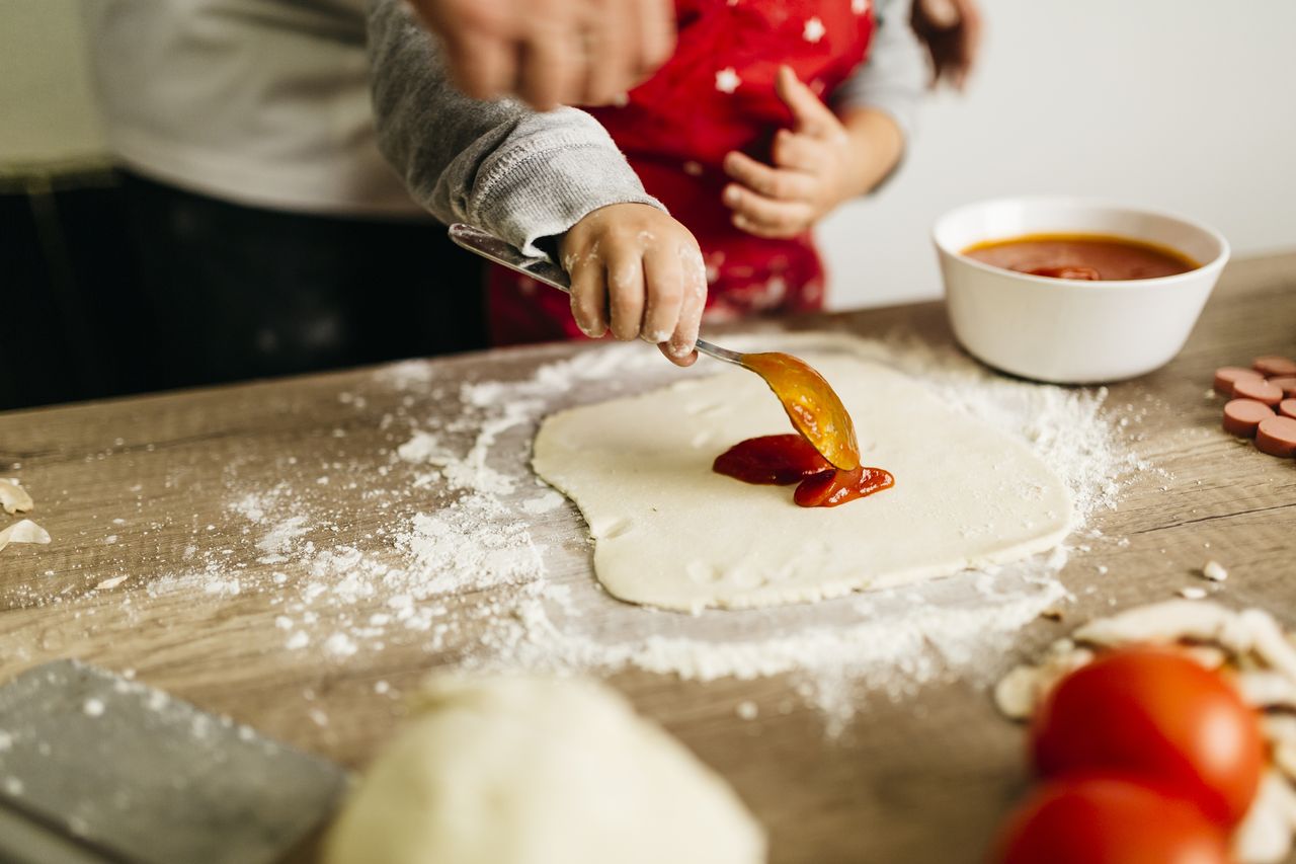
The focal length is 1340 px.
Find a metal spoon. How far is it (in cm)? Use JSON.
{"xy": [773, 368], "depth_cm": 59.8}
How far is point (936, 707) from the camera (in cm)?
47.3
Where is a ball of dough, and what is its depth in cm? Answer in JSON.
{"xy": [538, 784], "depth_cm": 38.9}
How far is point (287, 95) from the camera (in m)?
0.782
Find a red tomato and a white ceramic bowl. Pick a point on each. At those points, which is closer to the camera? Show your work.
Red tomato: pixel (1155, 728), depth ≈ 41.1 cm
White ceramic bowl: pixel (1073, 306), depth ≈ 63.8 cm
Compare the depths: 41.1 < 63.8
Closer: red tomato
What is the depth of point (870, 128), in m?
0.763
